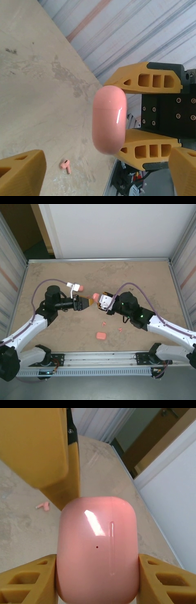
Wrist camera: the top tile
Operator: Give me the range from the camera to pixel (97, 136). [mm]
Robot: About 94 millimeters.
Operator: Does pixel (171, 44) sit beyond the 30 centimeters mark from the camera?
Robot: Yes.
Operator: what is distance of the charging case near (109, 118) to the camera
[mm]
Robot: About 90 millimeters.
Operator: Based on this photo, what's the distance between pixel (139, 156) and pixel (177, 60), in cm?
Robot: About 63.0 centimeters.
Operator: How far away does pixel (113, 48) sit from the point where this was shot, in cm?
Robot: About 71.8 centimeters.
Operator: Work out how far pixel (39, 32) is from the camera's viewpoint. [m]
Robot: About 0.567 meters.
